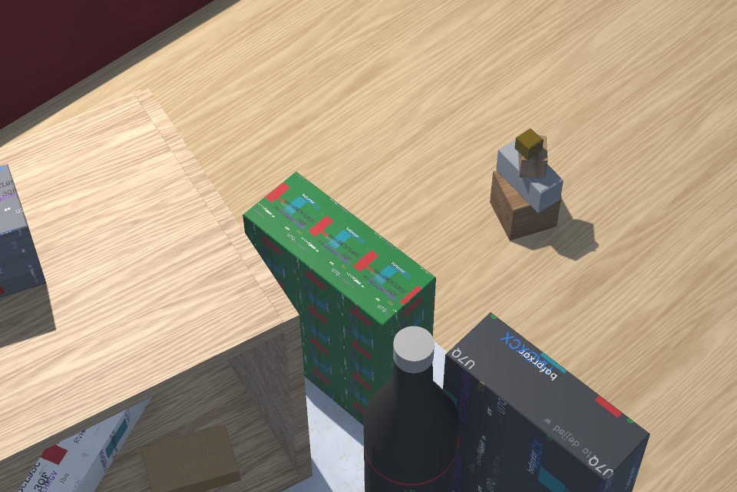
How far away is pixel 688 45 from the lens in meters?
1.647

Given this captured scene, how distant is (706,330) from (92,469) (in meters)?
0.601

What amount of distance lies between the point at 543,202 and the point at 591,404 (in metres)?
0.345

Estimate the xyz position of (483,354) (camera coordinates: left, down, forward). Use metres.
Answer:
(-0.091, 0.086, 1.160)

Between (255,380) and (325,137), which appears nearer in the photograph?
(255,380)

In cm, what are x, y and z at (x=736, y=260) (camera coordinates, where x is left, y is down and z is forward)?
(-37.2, 1.4, 147.6)

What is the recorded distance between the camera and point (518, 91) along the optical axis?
1609mm

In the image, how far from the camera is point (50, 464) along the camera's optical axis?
4.224 feet

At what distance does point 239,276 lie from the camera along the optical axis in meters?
1.139

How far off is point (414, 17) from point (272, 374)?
589 millimetres

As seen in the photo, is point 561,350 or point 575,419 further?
point 561,350

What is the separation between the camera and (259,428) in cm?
135.2

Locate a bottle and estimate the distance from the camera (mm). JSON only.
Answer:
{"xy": [411, 423], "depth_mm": 1119}

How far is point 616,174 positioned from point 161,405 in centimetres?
53.6

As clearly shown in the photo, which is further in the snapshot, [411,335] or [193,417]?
[193,417]

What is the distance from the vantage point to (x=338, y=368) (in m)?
1.324

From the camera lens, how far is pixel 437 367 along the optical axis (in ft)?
4.607

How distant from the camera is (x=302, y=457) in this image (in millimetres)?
1301
